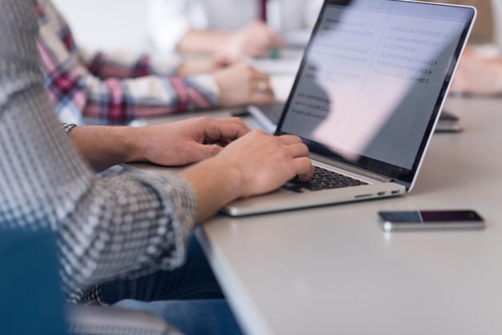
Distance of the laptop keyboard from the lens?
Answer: ~4 ft
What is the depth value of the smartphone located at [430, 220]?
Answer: ~4 ft
